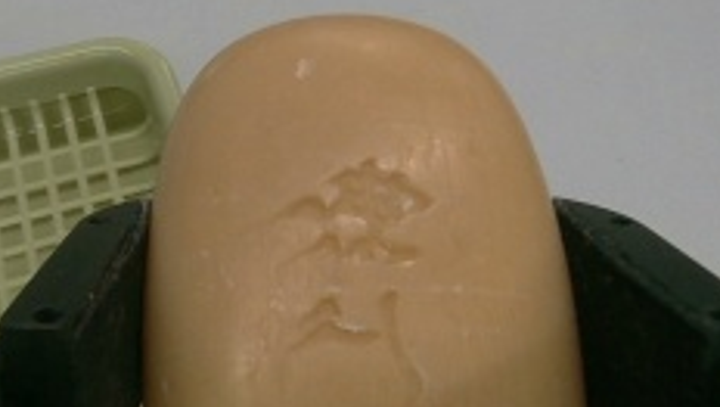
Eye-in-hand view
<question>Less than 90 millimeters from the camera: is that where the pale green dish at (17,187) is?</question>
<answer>nope</answer>
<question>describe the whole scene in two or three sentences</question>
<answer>A smooth peach-tan bar, probably soap, fills the middle of the view, with worn indented marks on its face. Black gripper jaws sit on either side of it. Behind is a plain light grey surface, with a pale green dish with a grid base partly visible on the left.</answer>
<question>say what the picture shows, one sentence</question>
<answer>A close-up of a rounded peach-coloured bar that looks like soap, between two black gripper jaws, with part of a pale green gridded dish at the left.</answer>
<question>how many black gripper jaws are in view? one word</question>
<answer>Two</answer>
